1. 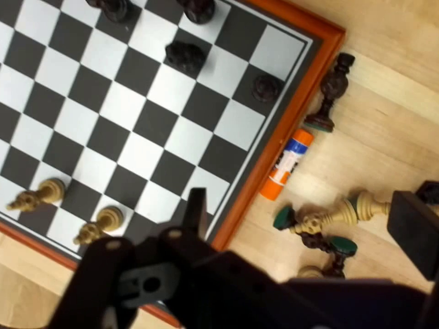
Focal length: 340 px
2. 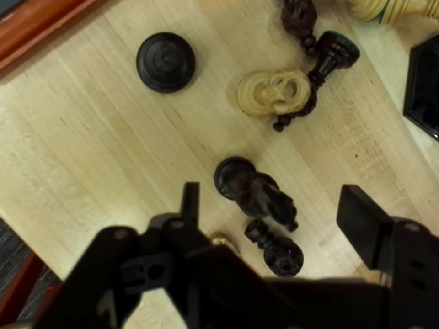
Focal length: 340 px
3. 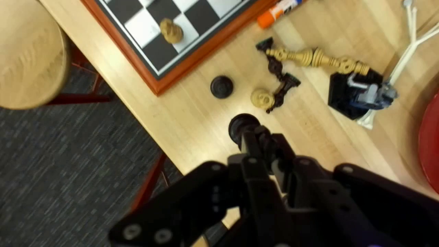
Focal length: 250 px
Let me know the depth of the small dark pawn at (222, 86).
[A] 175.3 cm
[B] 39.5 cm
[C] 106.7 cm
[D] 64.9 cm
B
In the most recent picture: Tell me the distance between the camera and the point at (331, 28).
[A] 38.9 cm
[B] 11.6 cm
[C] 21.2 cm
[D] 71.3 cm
A
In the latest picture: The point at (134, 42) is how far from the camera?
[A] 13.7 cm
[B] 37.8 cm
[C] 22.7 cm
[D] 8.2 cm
B
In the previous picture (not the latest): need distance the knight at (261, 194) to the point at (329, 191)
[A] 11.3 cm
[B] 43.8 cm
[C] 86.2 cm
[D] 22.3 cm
A
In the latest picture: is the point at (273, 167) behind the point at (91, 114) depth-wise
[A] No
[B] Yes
A
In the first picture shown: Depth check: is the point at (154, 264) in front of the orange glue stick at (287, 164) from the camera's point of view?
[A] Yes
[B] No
A
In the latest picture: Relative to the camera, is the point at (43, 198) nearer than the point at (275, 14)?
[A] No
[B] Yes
A
